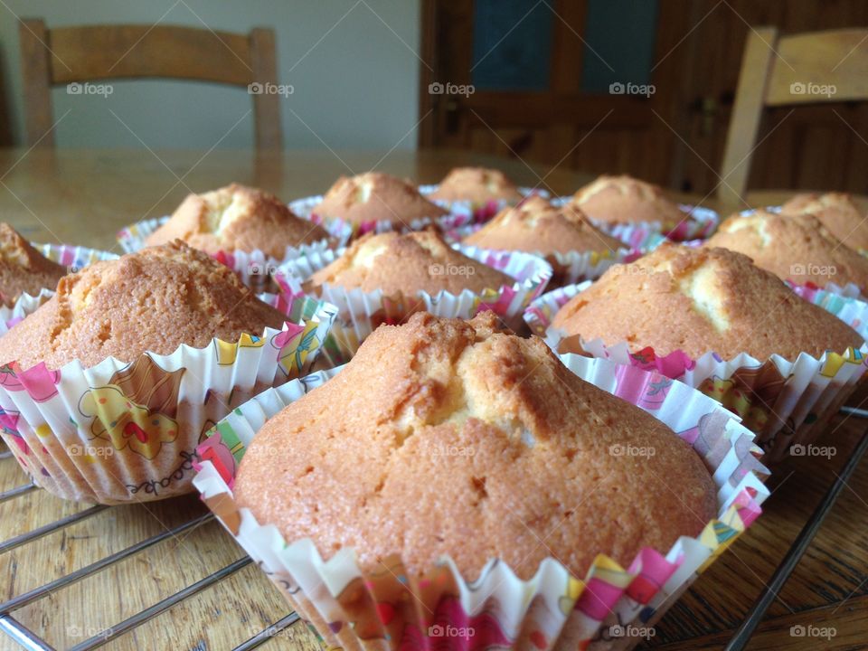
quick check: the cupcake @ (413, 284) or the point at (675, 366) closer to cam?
point at (675, 366)
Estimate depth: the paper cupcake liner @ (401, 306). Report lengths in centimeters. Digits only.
27.0
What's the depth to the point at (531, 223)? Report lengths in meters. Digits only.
0.329
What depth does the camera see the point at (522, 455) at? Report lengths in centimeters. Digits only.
18.9
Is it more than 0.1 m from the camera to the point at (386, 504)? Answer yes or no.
yes
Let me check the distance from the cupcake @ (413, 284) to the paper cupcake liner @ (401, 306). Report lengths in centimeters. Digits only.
0.8
